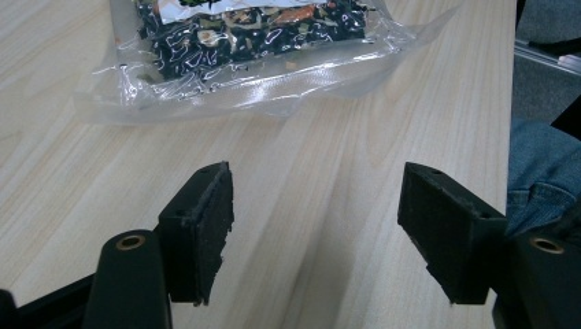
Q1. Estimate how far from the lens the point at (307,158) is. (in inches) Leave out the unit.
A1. 5.9

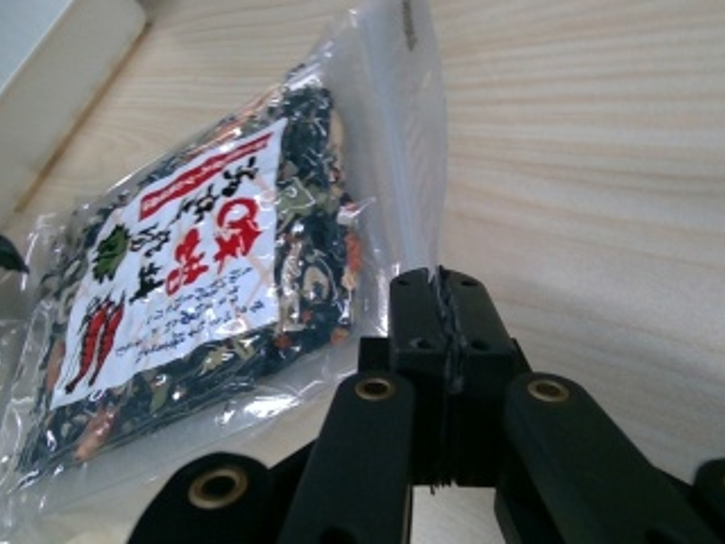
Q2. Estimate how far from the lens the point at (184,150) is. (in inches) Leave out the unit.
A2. 9.6

